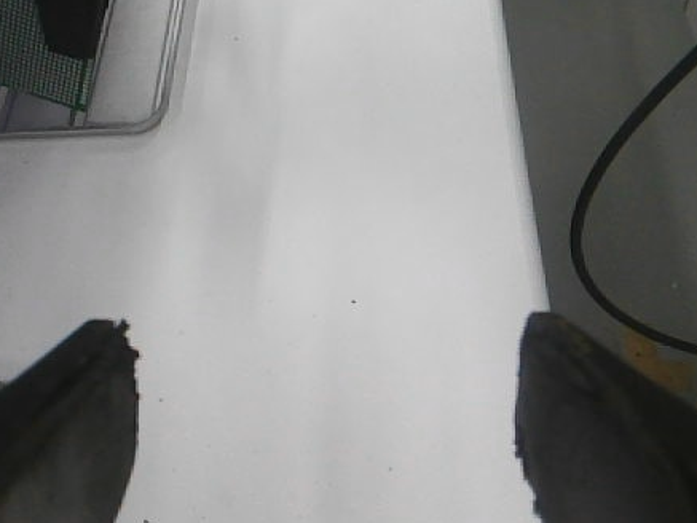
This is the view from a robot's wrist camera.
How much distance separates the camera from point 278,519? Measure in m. Close to 0.313 m.
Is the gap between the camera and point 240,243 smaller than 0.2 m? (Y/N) N
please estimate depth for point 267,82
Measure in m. Estimated at 0.417 m.
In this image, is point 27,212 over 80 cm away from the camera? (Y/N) N
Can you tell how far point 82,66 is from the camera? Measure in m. I'd estimate 0.385 m.
